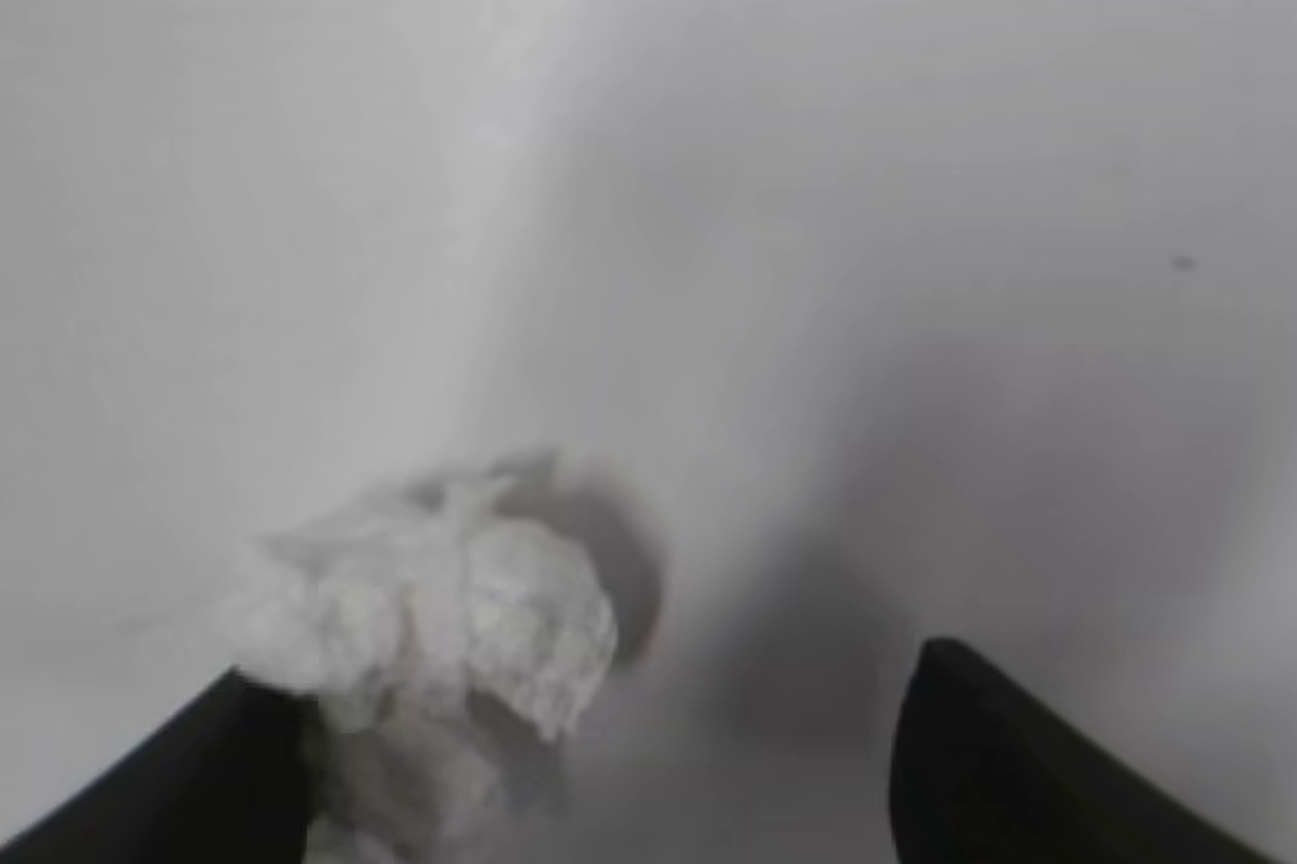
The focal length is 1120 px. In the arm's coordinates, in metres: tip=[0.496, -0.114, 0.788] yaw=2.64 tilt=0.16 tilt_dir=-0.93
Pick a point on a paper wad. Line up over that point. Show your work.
Paper wad: pixel (431, 645)
Where the gripper would land: (622, 671)
Gap right in the picture ≈ -0.018 m
Gap up in the picture ≈ 0.012 m
Picture right, in the arm's axes = (cos(yaw), sin(yaw)) = (cos(2.64), sin(2.64)) = (-0.877, 0.481)
Picture up, in the arm's axes = (-sin(yaw), cos(yaw)) = (-0.481, -0.877)
Move = gap right × picture right + gap up × picture up = -0.018 × (-0.877, 0.481) + 0.012 × (-0.481, -0.877) = (0.010, -0.019) m
Goal = tip + move = (0.496, -0.114) + (0.010, -0.019) = (0.506, -0.133) m
Length of the move = √(0.010² + (-0.019)²) = 0.021 m
Lined up already (within 0.02 m)? 0.021 ≥ 0.02, so no
